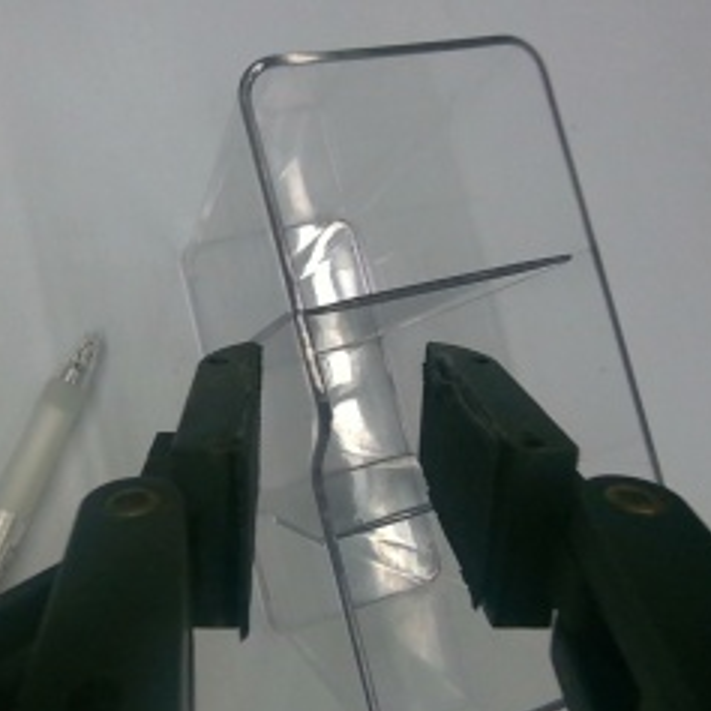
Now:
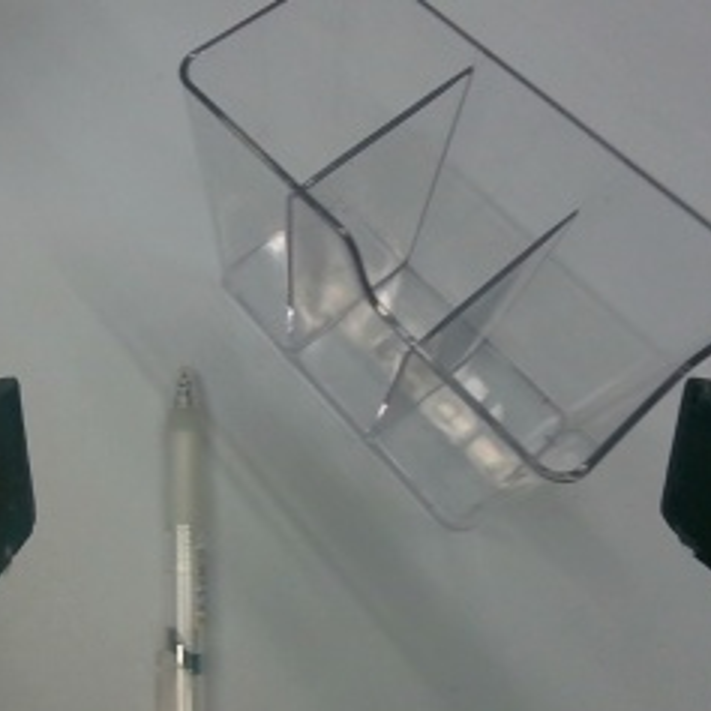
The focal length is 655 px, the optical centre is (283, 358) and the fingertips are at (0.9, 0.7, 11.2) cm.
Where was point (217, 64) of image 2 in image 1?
[290, 82]
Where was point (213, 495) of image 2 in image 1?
[56, 487]
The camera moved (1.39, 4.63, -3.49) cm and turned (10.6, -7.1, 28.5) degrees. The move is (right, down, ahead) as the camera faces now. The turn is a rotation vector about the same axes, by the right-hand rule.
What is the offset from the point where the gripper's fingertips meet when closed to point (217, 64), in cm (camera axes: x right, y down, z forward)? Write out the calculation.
Match in image 1: (290, 82)
Lens distortion: small
Corrected for the turn = (290, 82) rotated by (-10.6, 7.1, -28.5) degrees = (269, 221)
Disparity in y = 221 - 64 = 157 px
Pixels from centre = 221 - 358 = -137 px
Depth = (focal length · move down - pixels from centre · move ahead) / disparity = (655 · 4.63 - (-137) · (-3.49)) / 157 = (3032.65 - 478.13) / 157 = 2554.52 / 157 = 16.3 cm
Right of the camera = (x - centre x) · depth / focal length = (217 - 283) · 16.3 / 655 = -1.6 cm
Down from the camera = (y - centre y) · depth / focal length = (64 - 358) · 16.3 / 655 = -7.3 cm
From the fingertips = (right, down, depth) - fingertips = (-1.6, -7.3, 16.3) - (0.9, 0.7, 11.2) = (-2.5, -8.0, 5.1) cm
Would closing now pinch that exact spot? no
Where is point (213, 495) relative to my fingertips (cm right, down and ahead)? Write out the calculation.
Match in image 1: (56, 487)
Lens distortion: small
Corrected for the turn = (56, 487) rotated by (-10.6, 7.1, -28.5) degrees = (250, 688)
Disparity in y = 688 - 495 = 193 px
Pixels from centre = 688 - 358 = 330 px
Depth = (focal length · move down - pixels from centre · move ahead) / disparity = (655 · 4.63 - 330 · (-3.49)) / 193 = (3032.65 - (-1151.7)) / 193 = 4184.35 / 193 = 21.7 cm
Right of the camera = (x - centre x) · depth / focal length = (213 - 283) · 21.7 / 655 = -2.3 cm
Down from the camera = (y - centre y) · depth / focal length = (495 - 358) · 21.7 / 655 = 4.5 cm
From the fingertips = (right, down, depth) - fingertips = (-2.3, 4.5, 21.7) - (0.9, 0.7, 11.2) = (-3.2, 3.8, 10.5) cm
Would closing now pinch that exact spot? no
